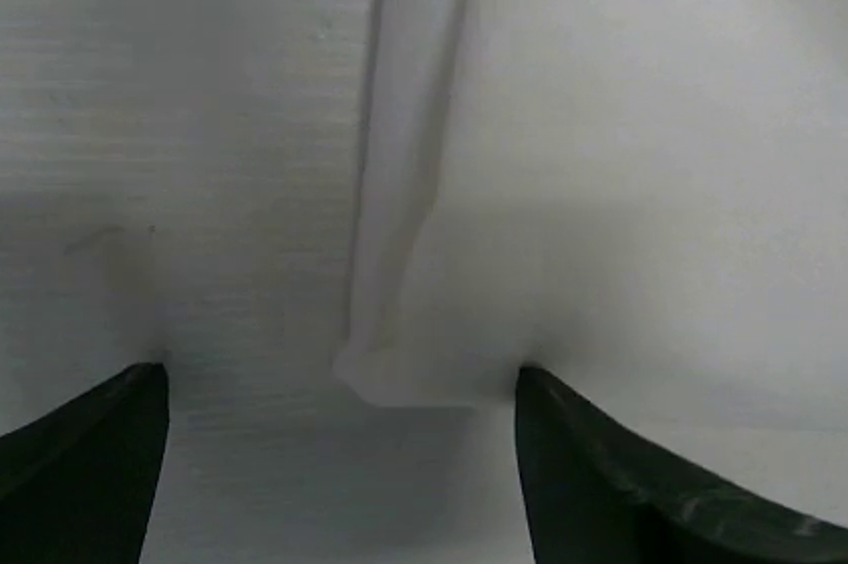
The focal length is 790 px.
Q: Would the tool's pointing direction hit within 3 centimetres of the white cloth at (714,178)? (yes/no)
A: no
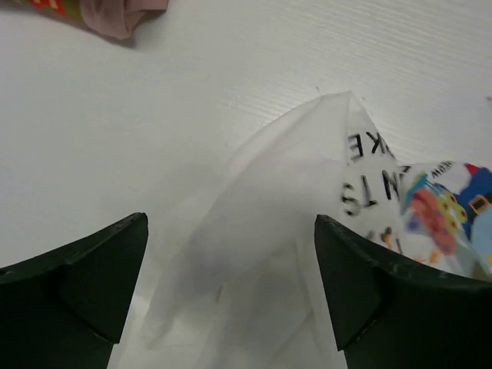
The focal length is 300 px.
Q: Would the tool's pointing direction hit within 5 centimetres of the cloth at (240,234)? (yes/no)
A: no
